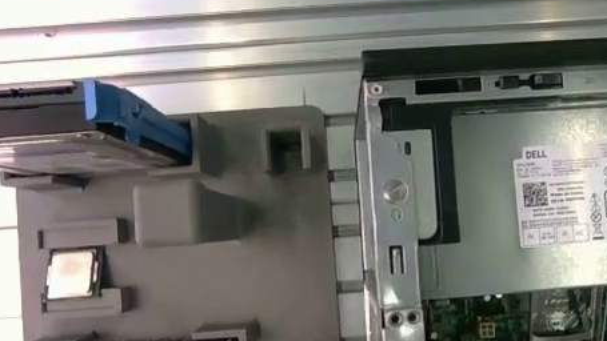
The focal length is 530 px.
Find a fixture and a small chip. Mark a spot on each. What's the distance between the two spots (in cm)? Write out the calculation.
Fixture: pixel (200, 275), depth ~ 36.5 cm
Small chip: pixel (72, 275), depth ~ 35.4 cm
Difference in the image plane ~ 8.4 cm
Depth difference = 36.5 - 35.4 = 1.1 cm
Total distance = sqrt(difference in the image plane**2 + depth difference**2) = sqrt(8.4**2 + 1.1**2) = 8.5 cm
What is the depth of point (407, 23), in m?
0.383
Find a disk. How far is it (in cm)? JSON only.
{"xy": [54, 128], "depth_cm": 22.1}
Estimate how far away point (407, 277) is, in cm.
20.6
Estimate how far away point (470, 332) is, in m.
0.357
